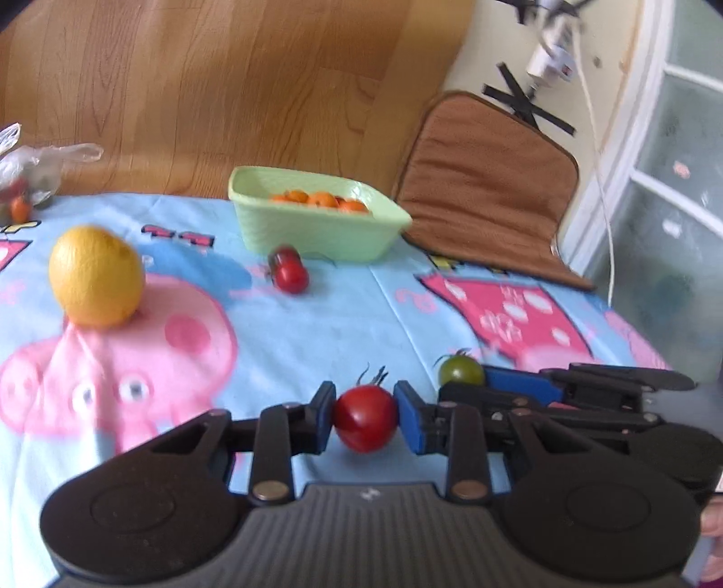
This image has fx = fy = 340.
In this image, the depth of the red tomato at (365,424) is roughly 13.0 cm.
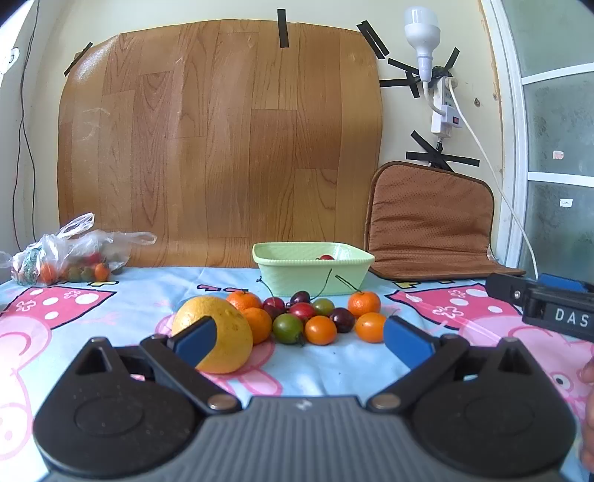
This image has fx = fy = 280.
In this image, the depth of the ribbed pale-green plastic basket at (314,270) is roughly 36.5 cm.
